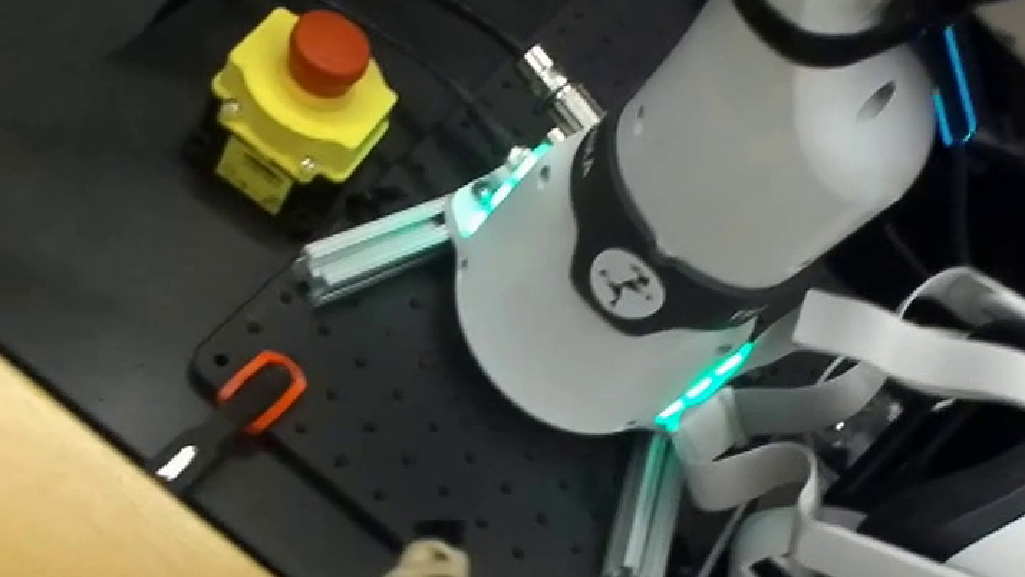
What's the actual width across the red button located at (330, 52)?
Answer: approx. 3.7cm
Report the depth value at the red button located at (330, 52).
Answer: approx. 50.0cm
Depth reading at the yellow box located at (300, 118)?
Answer: approx. 50.6cm
